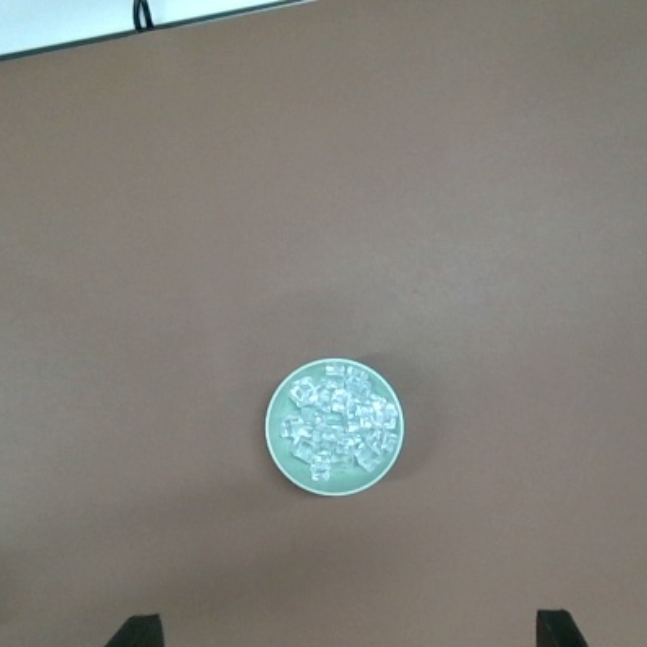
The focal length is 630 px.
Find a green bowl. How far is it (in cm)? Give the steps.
Pixel: (354, 479)
Opposite edges: (266, 427), (403, 427)
Apparent size = 403 - 266 = 137 px
True size: about 13.6 cm
Distance from the camera = focal length * true size / apparent size = 630 * 13.6 / 137 = 62.5 cm
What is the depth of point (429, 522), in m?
0.677
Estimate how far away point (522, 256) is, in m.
0.668
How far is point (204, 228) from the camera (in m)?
0.653
